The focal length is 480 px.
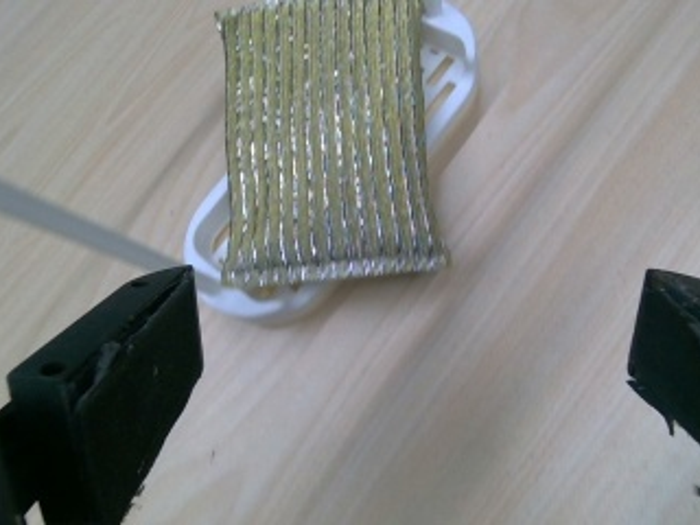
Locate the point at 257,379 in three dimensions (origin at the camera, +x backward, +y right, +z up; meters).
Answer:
(-0.212, -0.041, -0.052)

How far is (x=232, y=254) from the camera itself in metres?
0.187

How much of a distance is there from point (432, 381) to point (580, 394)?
0.186 ft

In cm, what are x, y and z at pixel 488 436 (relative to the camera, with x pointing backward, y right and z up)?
(-18.1, 5.4, -6.7)

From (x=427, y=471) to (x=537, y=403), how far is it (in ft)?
0.164

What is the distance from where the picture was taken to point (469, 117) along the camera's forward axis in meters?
0.218

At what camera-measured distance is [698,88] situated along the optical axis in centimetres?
19.4

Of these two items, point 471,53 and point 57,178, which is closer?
point 471,53

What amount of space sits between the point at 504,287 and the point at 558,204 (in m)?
0.043

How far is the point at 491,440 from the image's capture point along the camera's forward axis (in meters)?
0.180

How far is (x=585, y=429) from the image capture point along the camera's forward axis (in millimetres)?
173

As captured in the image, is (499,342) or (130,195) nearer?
(499,342)

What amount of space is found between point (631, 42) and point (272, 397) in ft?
0.741

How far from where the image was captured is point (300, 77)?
20.0 centimetres

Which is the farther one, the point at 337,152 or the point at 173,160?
the point at 173,160

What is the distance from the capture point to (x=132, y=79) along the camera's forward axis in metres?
0.281

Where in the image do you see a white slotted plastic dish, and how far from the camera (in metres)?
[270,294], 0.195 metres

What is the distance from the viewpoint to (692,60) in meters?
0.199
